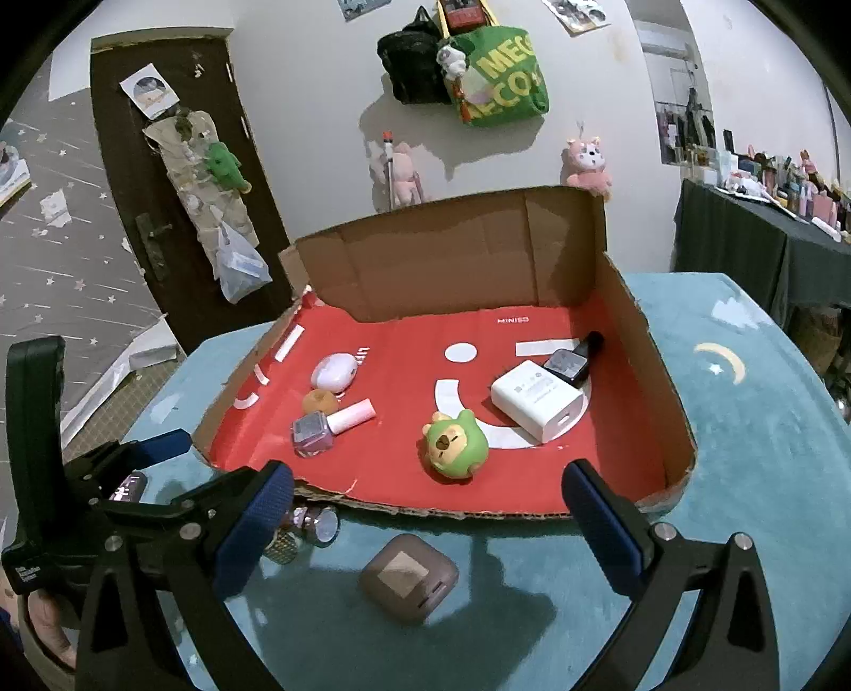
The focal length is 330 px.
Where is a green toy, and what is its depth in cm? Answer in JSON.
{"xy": [459, 449], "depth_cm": 20.0}
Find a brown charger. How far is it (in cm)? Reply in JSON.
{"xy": [409, 576], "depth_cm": 15.6}
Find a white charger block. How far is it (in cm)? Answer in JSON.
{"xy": [533, 397], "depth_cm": 22.5}
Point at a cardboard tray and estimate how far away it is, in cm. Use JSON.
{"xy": [518, 248], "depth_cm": 31.9}
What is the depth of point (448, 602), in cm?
15.4
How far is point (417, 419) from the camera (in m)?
0.270
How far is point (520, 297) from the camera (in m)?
0.355
